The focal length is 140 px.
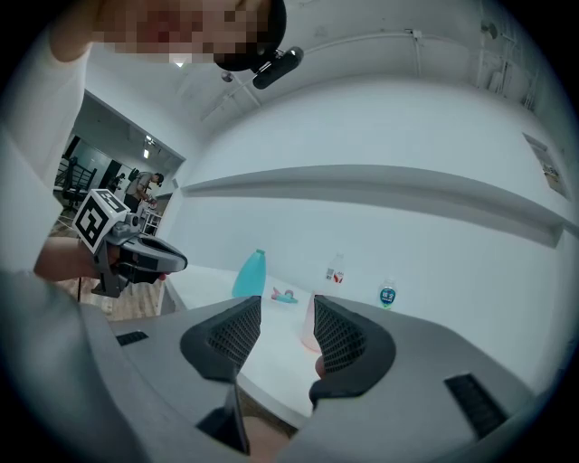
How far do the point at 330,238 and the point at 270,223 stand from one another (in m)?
0.47

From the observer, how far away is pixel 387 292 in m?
0.35

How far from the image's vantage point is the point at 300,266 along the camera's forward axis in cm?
80.1

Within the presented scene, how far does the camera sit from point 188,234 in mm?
1692

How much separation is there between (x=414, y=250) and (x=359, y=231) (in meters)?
0.30

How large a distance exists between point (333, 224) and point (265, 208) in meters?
0.58

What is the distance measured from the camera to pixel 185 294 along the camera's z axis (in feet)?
0.75

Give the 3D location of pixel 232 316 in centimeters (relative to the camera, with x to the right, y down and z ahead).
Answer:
(-3.4, 5.3, 7.2)

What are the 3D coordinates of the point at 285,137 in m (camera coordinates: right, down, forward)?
(-0.027, -0.830, 1.084)

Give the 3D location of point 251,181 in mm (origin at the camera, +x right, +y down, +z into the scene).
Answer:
(-369, -477, 1279)

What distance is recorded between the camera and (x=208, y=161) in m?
1.92

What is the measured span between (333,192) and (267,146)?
2.581 feet

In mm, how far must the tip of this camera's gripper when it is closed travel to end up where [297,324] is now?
239

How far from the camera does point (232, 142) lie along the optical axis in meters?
1.68

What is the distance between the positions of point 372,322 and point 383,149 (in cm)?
89.7

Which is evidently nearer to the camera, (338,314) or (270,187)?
(338,314)

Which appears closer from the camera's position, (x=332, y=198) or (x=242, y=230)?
(x=332, y=198)

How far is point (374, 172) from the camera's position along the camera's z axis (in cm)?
67.3

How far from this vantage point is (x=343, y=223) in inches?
30.03

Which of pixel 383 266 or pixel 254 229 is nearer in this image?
pixel 383 266

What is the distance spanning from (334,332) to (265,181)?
4.107 feet

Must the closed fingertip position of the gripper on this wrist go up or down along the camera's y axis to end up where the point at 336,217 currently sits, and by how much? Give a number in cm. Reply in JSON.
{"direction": "up", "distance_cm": 12.6}

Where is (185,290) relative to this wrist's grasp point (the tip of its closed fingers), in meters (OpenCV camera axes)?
(-0.218, 0.081, 0.136)

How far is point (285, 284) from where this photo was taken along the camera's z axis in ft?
2.29

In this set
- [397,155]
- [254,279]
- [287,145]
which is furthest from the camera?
[287,145]

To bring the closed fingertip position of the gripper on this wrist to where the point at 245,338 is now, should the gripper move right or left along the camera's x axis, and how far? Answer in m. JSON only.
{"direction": "left", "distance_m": 0.024}

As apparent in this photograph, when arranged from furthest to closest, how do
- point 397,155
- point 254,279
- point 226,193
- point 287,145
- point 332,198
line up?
point 226,193 > point 287,145 > point 332,198 > point 397,155 > point 254,279
